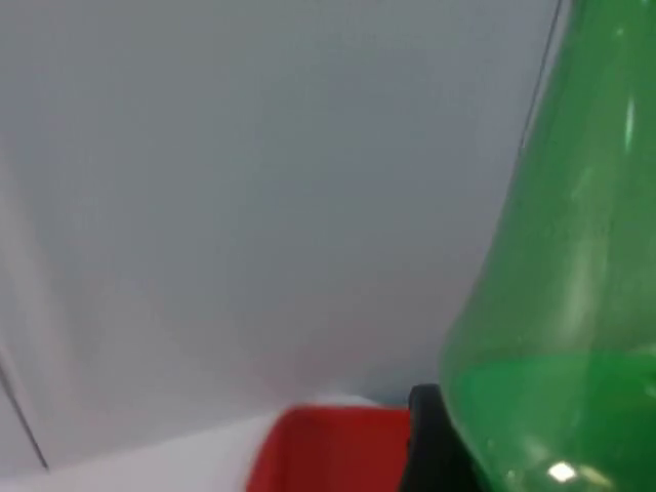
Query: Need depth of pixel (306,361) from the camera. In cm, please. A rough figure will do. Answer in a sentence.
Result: Pixel (306,361) is at a depth of 54 cm.
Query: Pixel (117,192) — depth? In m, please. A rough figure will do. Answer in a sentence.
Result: Pixel (117,192) has a depth from the camera of 0.38 m.
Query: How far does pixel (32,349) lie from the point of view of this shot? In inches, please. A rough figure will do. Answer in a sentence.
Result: The estimated depth of pixel (32,349) from the camera is 17 in.
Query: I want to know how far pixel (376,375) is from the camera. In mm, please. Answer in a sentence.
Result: Measured from the camera, pixel (376,375) is 584 mm away.
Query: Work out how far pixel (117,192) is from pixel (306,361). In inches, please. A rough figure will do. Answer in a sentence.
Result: As the crow flies, pixel (117,192) to pixel (306,361) is 9 in.
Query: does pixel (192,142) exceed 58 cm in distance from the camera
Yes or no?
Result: no
